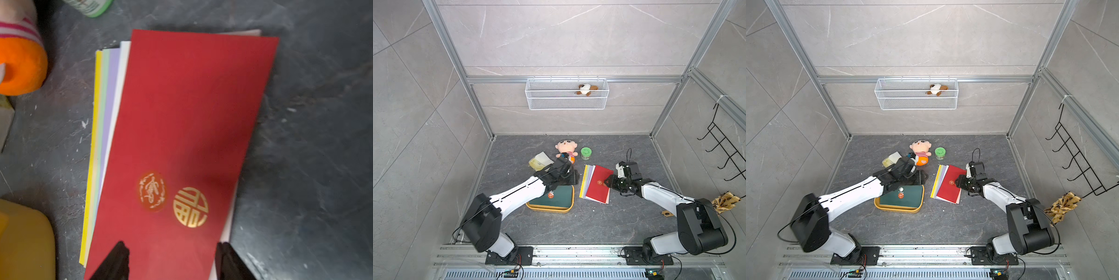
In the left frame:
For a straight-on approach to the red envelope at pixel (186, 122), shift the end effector 0.2 in to the right and 1.6 in up.
